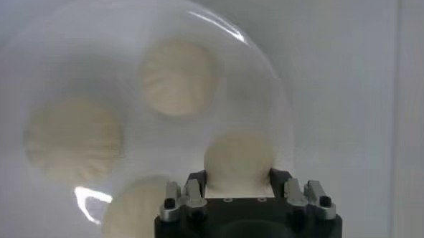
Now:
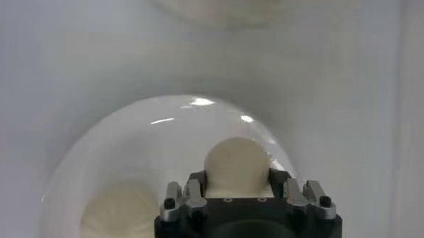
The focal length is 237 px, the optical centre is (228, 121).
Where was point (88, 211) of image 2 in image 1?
[37, 128]
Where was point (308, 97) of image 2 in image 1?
[300, 16]
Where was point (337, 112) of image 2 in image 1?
[332, 36]
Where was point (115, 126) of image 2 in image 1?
[67, 21]
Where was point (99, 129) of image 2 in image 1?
[45, 21]
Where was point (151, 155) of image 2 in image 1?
[115, 66]
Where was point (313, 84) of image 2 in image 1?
[305, 3]
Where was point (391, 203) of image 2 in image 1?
[392, 143]
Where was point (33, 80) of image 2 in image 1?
out of view
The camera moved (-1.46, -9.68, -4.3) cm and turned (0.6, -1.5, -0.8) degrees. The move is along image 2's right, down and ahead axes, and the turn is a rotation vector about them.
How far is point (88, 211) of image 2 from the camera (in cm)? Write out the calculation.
In image 1: (37, 128)
Lens distortion: small
Without the rotation = (37, 128) rotated by (-0.6, 1.5, 0.8) degrees = (47, 128)
Disparity in y = 128 - 211 = -83 px
Pixels from centre = 128 - 121 = 7 px
Depth = (focal length * move down - pixels from centre * move ahead) / disparity = (237 * (-9.68) - 7 * (-4.3)) / (-83) = (-2294.16 - (-30.1)) / (-83) = -2264.06 / (-83) = 27.3 cm
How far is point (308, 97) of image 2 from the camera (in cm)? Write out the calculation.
In image 1: (300, 16)
Lens distortion: small
Without the rotation = (300, 16) rotated by (-0.6, 1.5, 0.8) degrees = (308, 19)
Disparity in y = 19 - 97 = -78 px
Pixels from centre = 19 - 121 = -102 px
Depth = (focal length * move down - pixels from centre * move ahead) / disparity = (237 * (-9.68) - (-102) * (-4.3)) / (-78) = (-2294.16 - 438.6) / (-78) = -2732.76 / (-78) = 35.0 cm
